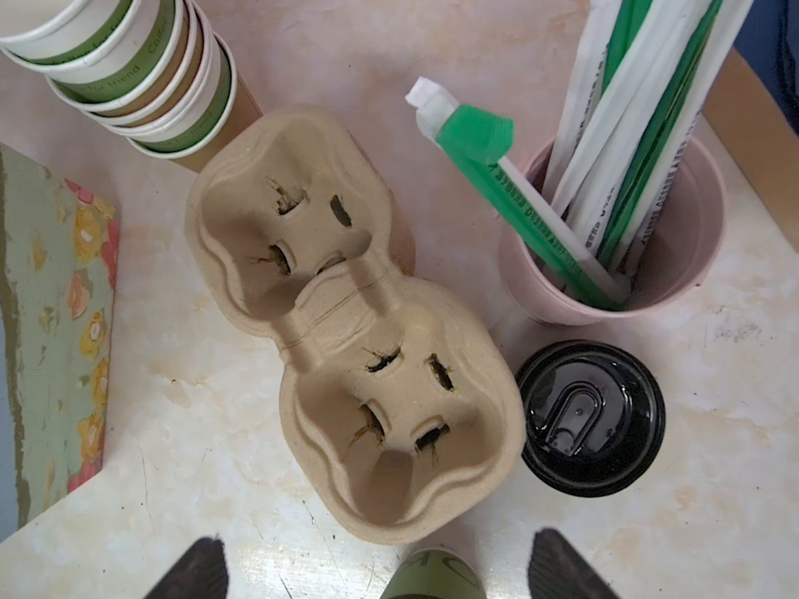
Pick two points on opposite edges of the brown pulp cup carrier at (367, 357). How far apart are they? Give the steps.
Actual span ≈ 21.2 cm
Edge pixels: (233, 141), (463, 511)
Span in pixels = √((463 − 233)² + (511 − 141)²) = 436 px
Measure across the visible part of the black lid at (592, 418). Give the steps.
Actual span ≈ 9.2 cm
Edge pixels: (587, 340), (598, 495)
Span in pixels = √((598 − 587)² + (495 − 340)²) = 155 px
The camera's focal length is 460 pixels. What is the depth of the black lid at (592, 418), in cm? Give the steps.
Distance from the camera = focal length × actual span ÷ span in pixels = 460 × 9.2 ÷ 155 = 27.3 cm
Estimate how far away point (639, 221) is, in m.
0.250
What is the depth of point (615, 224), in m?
0.253
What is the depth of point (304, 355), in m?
0.240
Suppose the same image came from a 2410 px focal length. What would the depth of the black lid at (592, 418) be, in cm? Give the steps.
Distance from the camera = focal length × actual span ÷ span in pixels = 2410 × 9.2 ÷ 155 = 143.0 cm
